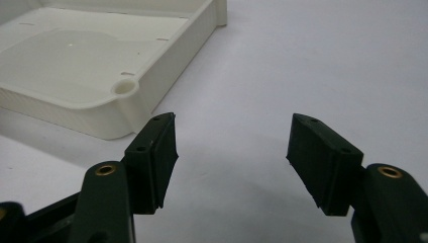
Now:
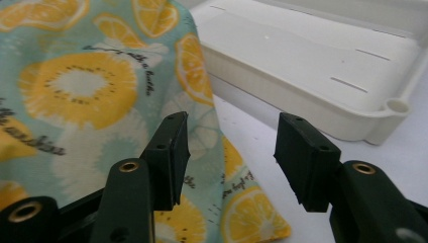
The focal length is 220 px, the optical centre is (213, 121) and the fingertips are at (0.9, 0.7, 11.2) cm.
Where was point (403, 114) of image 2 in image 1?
[126, 95]
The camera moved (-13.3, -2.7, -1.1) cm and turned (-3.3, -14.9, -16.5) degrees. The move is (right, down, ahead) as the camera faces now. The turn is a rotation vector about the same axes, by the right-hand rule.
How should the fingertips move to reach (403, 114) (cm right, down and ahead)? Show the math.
In image 1: (126, 95)
Lens distortion: small
Without the rotation = (126, 95) rotated by (3.3, 14.9, 16.5) degrees = (198, 69)
Disparity in x = 198 - 403 = -205 px
Pixels from centre = 198 - 213 = -15 px
Depth = (focal length * move right - pixels from centre * move ahead) / disparity = (220 * (-13.3) - (-15) * (-1.1)) / (-205) = (-2926 - 16.5) / (-205) = -2942.5 / (-205) = 14.4 cm
Right of the camera = (x - centre x) * depth / focal length = (403 - 213) * 14.4 / 220 = 12.4 cm
Down from the camera = (y - centre y) * depth / focal length = (114 - 121) * 14.4 / 220 = -0.5 cm
Offset = (right, down, depth) - fingertips = (12.4, -0.5, 14.4) - (0.9, 0.7, 11.2) = (11.5, -1.2, 3.2) cm
Between the fingers? no
